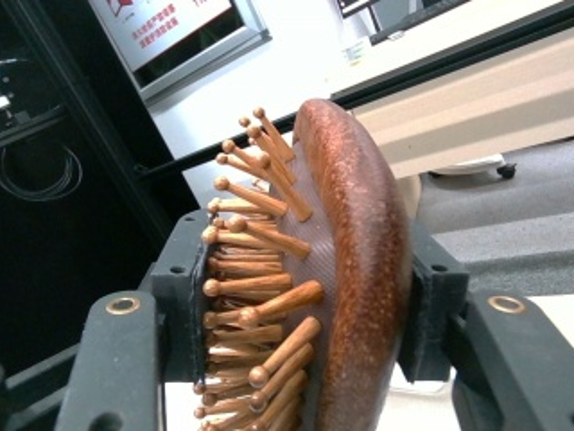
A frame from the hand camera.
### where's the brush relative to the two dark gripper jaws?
between the jaws

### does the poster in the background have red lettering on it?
Yes, there is red lettering on the poster.

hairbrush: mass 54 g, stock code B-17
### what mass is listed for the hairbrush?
54 g

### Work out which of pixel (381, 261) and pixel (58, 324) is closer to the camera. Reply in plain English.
Of pixel (381, 261) and pixel (58, 324), nearest the camera position is pixel (381, 261).

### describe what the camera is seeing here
A dark gripper holds a brown hairbrush with ball-tipped wooden bristles, with a poster, pale desk panels and a grey floor in the background.

